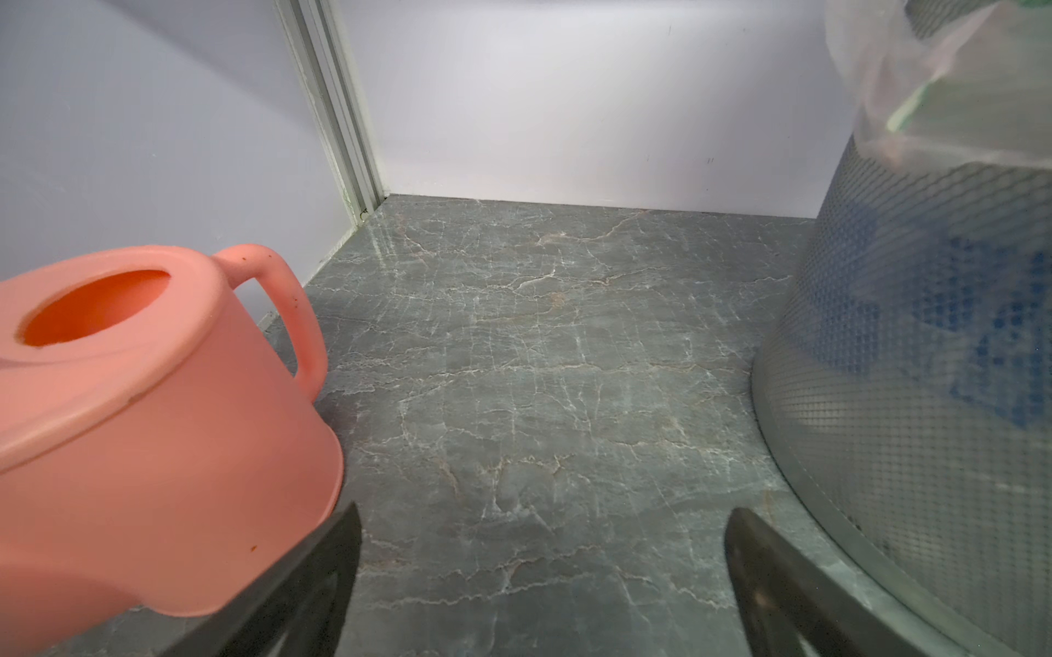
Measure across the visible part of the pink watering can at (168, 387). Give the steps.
True size ≈ 13.9 cm
Edge pixels: (166, 247), (172, 614)
Apparent size = √((172 − 166)² + (614 − 247)²) = 367 px
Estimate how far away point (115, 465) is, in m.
0.105
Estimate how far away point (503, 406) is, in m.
0.233
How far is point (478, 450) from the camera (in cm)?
21.3
